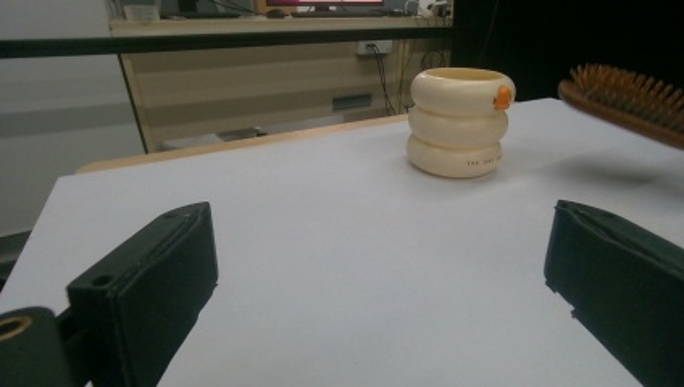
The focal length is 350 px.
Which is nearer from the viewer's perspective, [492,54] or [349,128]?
[349,128]

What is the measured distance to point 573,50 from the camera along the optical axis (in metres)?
1.324

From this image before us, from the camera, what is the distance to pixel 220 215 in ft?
1.000

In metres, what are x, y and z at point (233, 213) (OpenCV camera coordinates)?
(-0.096, 0.017, 0.307)

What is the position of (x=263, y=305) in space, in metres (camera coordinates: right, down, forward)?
(-0.048, 0.068, 0.211)

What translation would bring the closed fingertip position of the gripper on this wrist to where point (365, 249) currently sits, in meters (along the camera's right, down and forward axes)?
(0.007, 0.034, 0.148)

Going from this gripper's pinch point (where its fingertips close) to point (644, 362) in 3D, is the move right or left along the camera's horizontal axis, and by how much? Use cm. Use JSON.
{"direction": "right", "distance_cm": 4.9}

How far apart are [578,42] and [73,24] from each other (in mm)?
1748

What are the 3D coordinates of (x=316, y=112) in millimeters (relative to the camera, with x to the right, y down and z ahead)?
(-120, -382, 1637)

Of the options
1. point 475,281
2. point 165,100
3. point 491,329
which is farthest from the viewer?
point 165,100

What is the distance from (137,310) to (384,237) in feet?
0.739

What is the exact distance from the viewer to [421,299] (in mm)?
216

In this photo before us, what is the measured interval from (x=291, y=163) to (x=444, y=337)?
0.270 meters

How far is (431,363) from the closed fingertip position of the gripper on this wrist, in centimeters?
10.7

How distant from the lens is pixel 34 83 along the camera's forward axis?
1.107m

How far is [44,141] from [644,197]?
61.37 inches

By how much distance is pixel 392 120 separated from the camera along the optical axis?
0.637 metres

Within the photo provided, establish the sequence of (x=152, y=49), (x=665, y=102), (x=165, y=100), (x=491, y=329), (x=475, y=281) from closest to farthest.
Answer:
(x=491, y=329) → (x=475, y=281) → (x=665, y=102) → (x=152, y=49) → (x=165, y=100)

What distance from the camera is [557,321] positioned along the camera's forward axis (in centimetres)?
19.9

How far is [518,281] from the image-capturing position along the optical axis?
0.230m

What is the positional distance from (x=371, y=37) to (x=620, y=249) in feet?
4.306

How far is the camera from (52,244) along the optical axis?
266 mm

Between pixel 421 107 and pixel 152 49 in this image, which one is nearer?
pixel 421 107

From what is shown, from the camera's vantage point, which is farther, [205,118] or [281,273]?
[205,118]

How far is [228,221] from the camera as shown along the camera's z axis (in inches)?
11.65

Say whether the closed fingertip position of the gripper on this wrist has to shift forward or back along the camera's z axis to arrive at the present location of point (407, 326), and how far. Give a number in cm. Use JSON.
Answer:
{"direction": "forward", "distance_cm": 8.4}

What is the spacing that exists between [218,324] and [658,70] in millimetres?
1486
